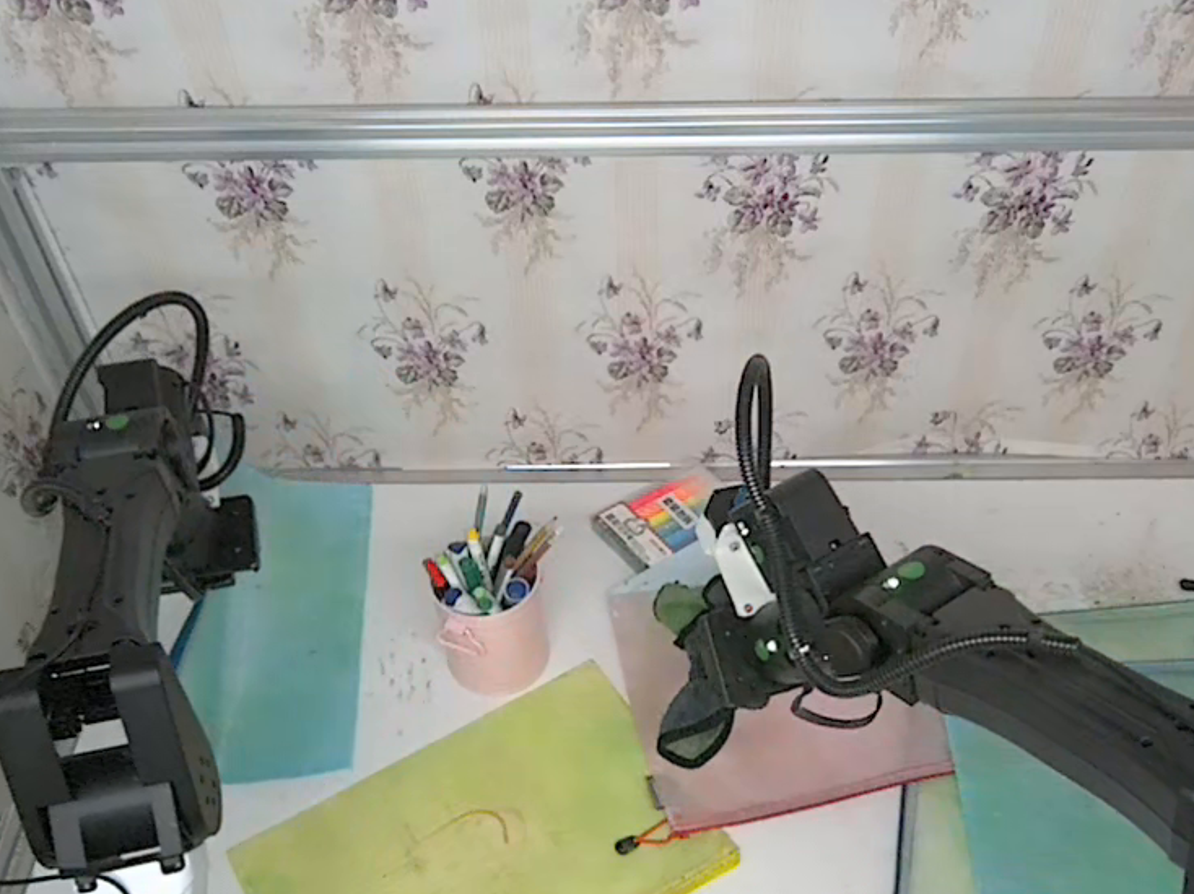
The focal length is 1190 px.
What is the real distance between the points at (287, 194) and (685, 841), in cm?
65.8
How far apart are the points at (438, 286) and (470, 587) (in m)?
0.32
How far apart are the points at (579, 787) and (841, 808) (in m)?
0.22
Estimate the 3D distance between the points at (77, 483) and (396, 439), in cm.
50.2
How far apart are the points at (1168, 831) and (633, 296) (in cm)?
76.5
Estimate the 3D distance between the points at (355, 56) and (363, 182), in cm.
11.5
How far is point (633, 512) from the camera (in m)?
1.19
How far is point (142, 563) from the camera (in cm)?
71.6
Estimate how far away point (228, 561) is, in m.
0.95
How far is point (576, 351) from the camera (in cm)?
118.0
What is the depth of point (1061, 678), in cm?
58.2
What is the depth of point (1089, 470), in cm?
128.4
